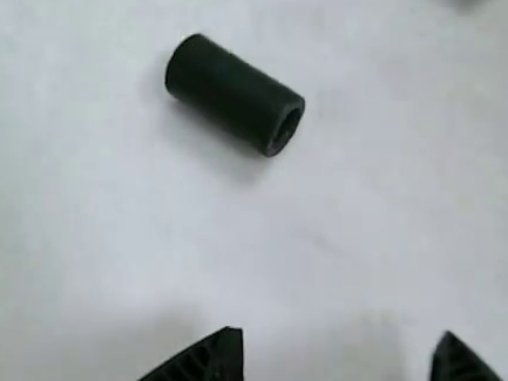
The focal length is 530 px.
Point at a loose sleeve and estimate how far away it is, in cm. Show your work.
Pixel: (236, 94)
Endpoints: (173, 55), (293, 132)
Span in pixels = sqrt((293 - 173)**2 + (132 - 55)**2) = 143 px
Real span ~ 3.7 cm
Depth = focal length * real span / span in pixels = 530 * 3.7 / 143 = 13.7 cm
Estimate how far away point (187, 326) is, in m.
0.144
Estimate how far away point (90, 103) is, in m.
0.155
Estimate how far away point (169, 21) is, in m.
0.154
